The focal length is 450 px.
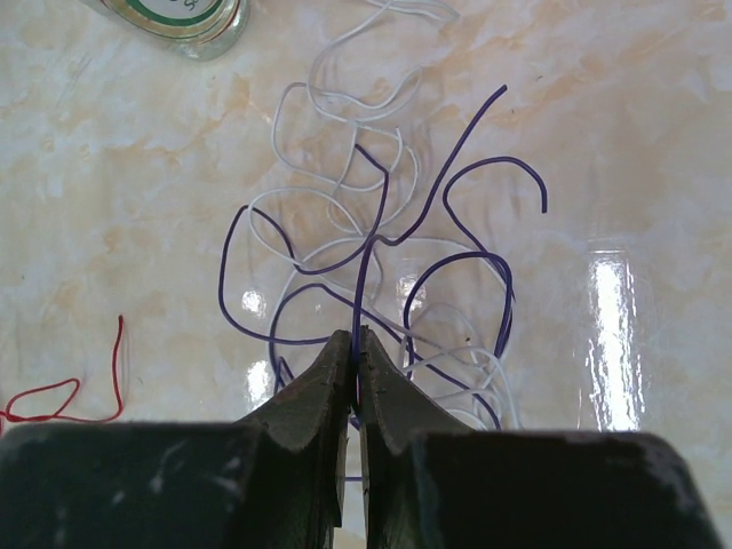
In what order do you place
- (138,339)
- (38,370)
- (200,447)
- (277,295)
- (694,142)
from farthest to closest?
(38,370), (138,339), (277,295), (694,142), (200,447)

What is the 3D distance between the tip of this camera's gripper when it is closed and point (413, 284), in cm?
6.8

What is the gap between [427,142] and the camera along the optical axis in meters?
0.208

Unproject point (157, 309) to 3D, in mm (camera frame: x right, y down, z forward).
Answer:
(-117, 17, 250)

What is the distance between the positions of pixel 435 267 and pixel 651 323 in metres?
0.091

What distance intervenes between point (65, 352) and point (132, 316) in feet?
0.181

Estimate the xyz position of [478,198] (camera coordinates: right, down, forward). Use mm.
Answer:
(51, -36, 201)

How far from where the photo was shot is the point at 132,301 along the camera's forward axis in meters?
0.256

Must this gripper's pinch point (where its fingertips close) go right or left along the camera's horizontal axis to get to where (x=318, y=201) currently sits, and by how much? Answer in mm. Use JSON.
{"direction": "left", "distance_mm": 20}

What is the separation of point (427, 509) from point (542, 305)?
176 mm

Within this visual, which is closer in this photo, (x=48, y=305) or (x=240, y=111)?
(x=240, y=111)

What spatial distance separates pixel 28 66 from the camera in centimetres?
28.0

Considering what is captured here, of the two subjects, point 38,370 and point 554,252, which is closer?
point 554,252

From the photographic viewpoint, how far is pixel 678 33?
17.9 centimetres

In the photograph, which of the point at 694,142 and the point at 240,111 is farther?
the point at 240,111

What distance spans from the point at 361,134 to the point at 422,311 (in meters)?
0.090

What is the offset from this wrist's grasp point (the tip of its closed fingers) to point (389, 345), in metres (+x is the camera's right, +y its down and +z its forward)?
(0.015, 0.012, 0.064)

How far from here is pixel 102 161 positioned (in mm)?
263

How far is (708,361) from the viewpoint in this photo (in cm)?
17.5

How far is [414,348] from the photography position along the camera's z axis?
209 mm

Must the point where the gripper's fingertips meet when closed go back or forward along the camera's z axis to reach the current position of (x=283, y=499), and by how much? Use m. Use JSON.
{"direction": "back", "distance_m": 0.103}

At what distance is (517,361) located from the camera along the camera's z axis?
0.196 metres

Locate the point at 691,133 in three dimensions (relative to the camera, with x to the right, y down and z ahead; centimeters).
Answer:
(13.1, -5.8, 17.8)

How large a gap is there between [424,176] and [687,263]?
114 millimetres

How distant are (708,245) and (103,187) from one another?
306mm

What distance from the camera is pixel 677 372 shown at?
178mm

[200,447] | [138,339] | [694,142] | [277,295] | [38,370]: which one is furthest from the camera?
[38,370]
